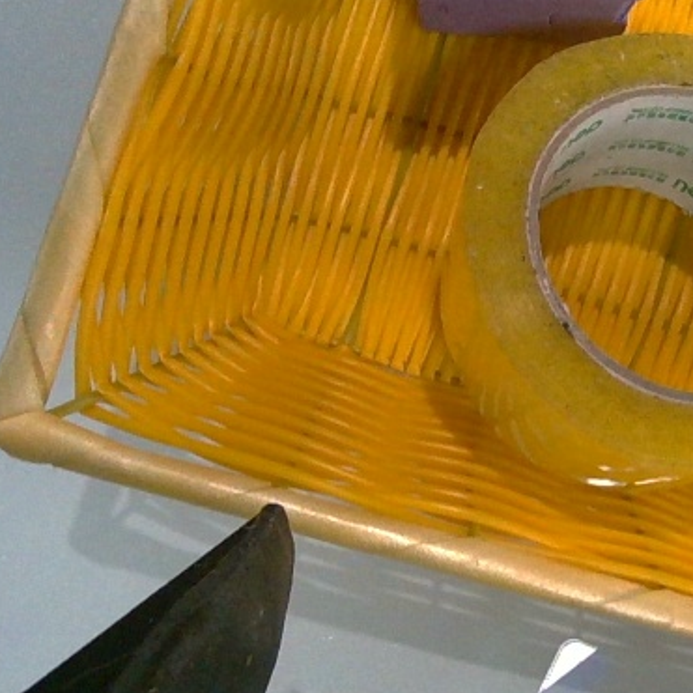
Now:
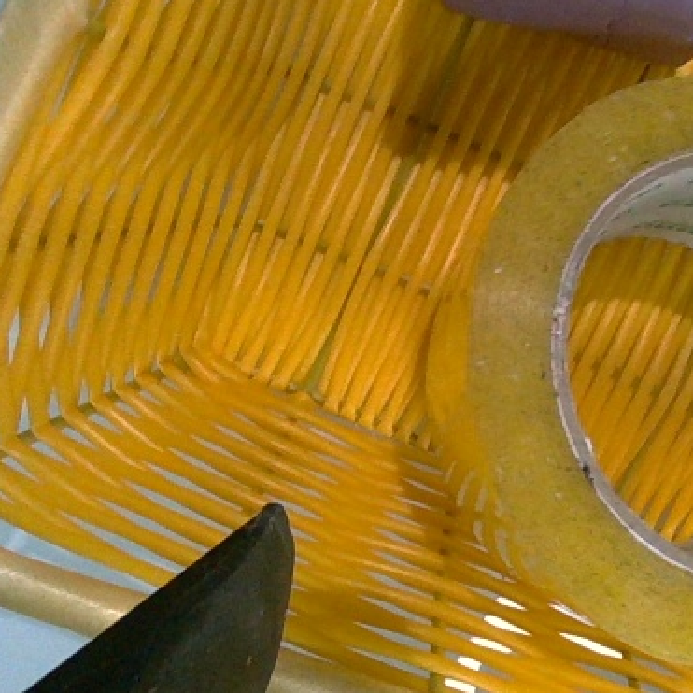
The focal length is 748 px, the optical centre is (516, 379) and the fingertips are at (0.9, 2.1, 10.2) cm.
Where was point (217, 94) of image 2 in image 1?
[255, 108]
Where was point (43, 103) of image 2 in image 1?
[139, 111]
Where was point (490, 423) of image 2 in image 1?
[486, 295]
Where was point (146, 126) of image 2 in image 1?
[208, 130]
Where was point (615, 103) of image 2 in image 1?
[554, 62]
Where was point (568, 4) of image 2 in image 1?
[515, 7]
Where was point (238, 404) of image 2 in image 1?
[292, 355]
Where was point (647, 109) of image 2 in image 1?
[579, 63]
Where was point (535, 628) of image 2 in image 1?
[553, 498]
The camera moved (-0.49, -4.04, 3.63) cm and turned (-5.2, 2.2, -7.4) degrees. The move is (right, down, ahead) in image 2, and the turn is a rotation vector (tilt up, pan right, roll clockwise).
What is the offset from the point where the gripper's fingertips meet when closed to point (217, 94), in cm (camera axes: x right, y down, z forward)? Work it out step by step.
Match in image 1: (255, 108)
Lens distortion: small
With the camera's turn undone = (255, 108) rotated by (5.2, -2.2, 7.4) degrees = (255, -12)
Parallax in y = -12 - 94 = -106 px
Pixels from centre = -12 - 379 = -391 px
Depth = (focal length × move down - pixels from centre × move ahead) / parallax = (748 × (-4.04) - (-391) × 3.63) / (-106) = (-3021.92 - (-1419.33)) / (-106) = -1602.59 / (-106) = 15.1 cm
Right of the camera = (x - centre x) × depth / focal length = (217 - 516) × 15.1 / 748 = -6.0 cm
Down from the camera = (y - centre y) × depth / focal length = (94 - 379) × 15.1 / 748 = -5.8 cm
From the fingertips = (right, down, depth) - fingertips = (-6.0, -5.8, 15.1) - (0.9, 2.1, 10.2) = (-6.9, -7.9, 4.9) cm
Would the fingertips close on that exact spot? no
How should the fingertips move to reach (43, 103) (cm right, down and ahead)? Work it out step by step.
Match in image 1: (139, 111)
Lens distortion: small
With the camera's turn undone = (139, 111) rotated by (5.2, -2.2, 7.4) degrees = (131, -27)
Parallax in y = -27 - 103 = -130 px
Pixels from centre = -27 - 379 = -406 px
Depth = (focal length × move down - pixels from centre × move ahead) / parallax = (748 × (-4.04) - (-406) × 3.63) / (-130) = (-3021.92 - (-1473.78)) / (-130) = -1548.14 / (-130) = 11.9 cm
Right of the camera = (x - centre x) × depth / focal length = (43 - 516) × 11.9 / 748 = -7.5 cm
Down from the camera = (y - centre y) × depth / focal length = (103 - 379) × 11.9 / 748 = -4.4 cm
From the fingertips = (right, down, depth) - fingertips = (-7.5, -4.4, 11.9) - (0.9, 2.1, 10.2) = (-8.4, -6.5, 1.7) cm
Would the fingertips close on that exact spot? no
